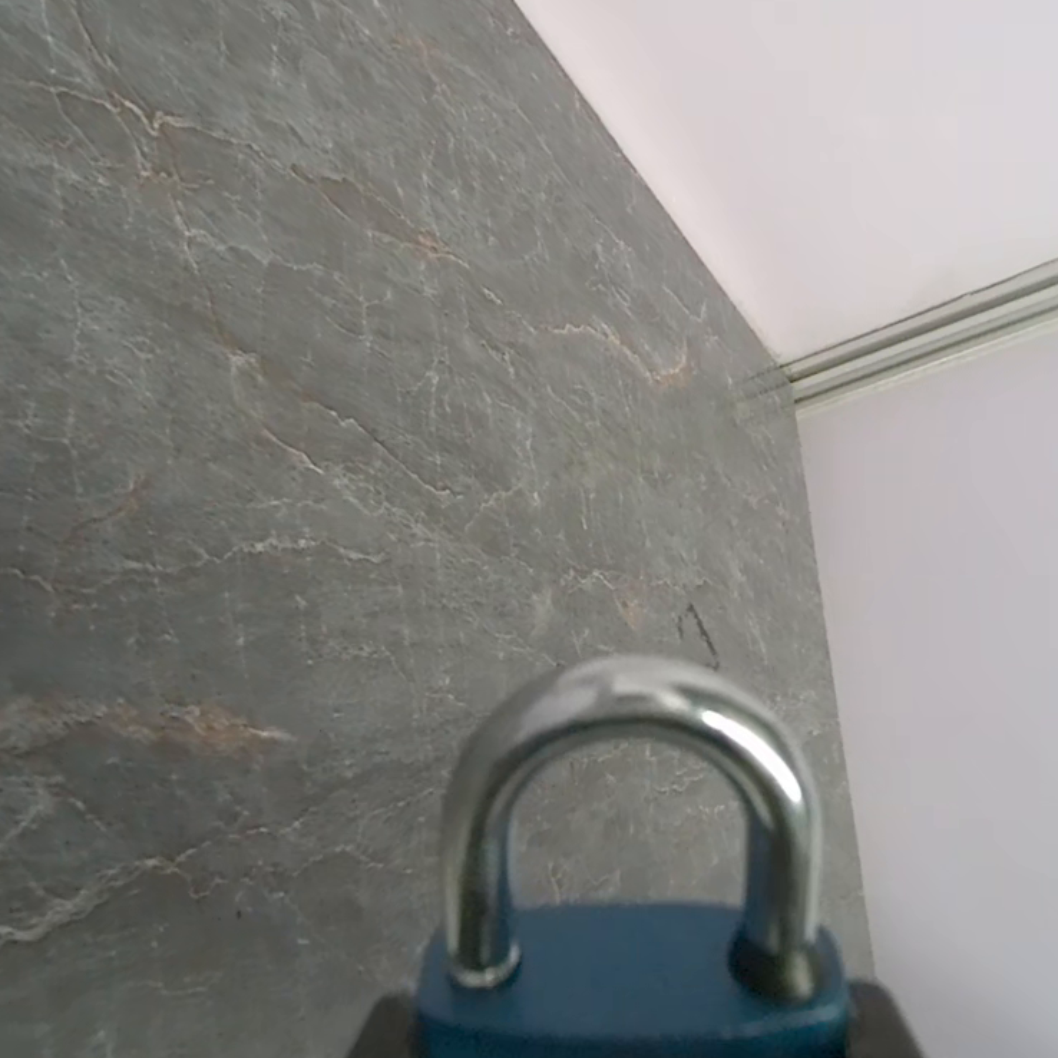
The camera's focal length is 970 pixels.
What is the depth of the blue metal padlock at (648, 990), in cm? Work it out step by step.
Physical size ≈ 3.6 cm
Endpoints: (419, 990), (846, 990)
Size in the image = 846 - 419 = 427 px
Depth = focal length · physical size / size in the image = 970 · 3.6 / 427 = 8.2 cm
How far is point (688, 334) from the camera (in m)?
0.63
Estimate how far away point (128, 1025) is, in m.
0.21
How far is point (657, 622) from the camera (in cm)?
48.4
